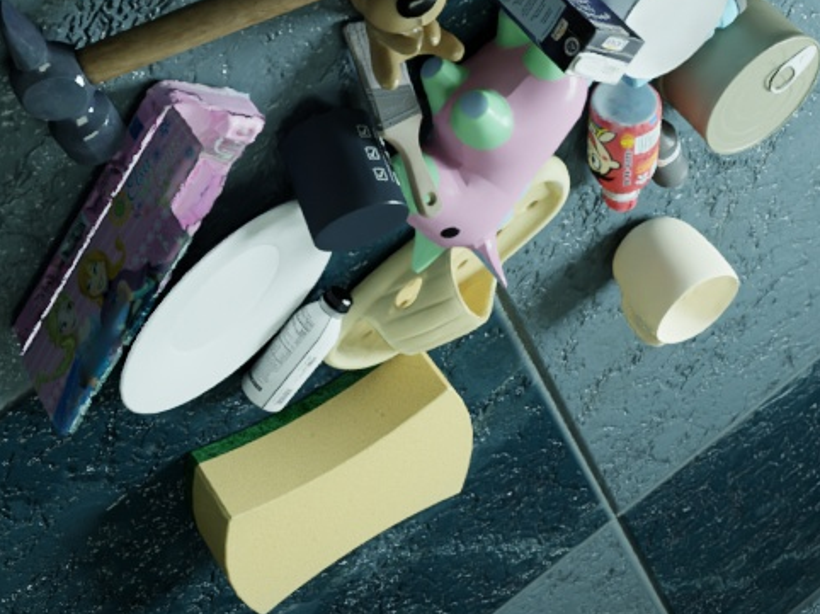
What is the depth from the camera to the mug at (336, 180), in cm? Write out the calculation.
Opposite edges: (317, 111), (367, 248)
True size across the line of sight ≈ 10.5 cm
Apparent size = sqrt((367 - 317)^2 + (248 - 111)^2) = 146 px
Focal length ≈ 1560 px
Depth = focal length * true size / apparent size = 1560 * 10.5 / 146 = 112.2 cm
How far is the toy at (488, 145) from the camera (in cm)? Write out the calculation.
Opposite edges: (525, 32), (412, 266)
True size across the line of sight ≈ 19.6 cm
Apparent size = sqrt((525 - 412)^2 + (266 - 32)^2) = 260 px
Depth = focal length * true size / apparent size = 1560 * 19.6 / 260 = 117.6 cm
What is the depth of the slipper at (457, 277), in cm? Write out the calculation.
Opposite edges: (335, 345), (561, 208)
True size across the line of sight ≈ 22.2 cm
Apparent size = sqrt((561 - 335)^2 + (345 - 208)^2) = 264 px
Depth = focal length * true size / apparent size = 1560 * 22.2 / 264 = 131.2 cm
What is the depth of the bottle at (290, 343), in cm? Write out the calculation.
Opposite edges: (343, 292), (252, 404)
True size across the line of sight ≈ 11.7 cm
Apparent size = sqrt((343 - 252)^2 + (404 - 292)^2) = 144 px
Depth = focal length * true size / apparent size = 1560 * 11.7 / 144 = 126.8 cm
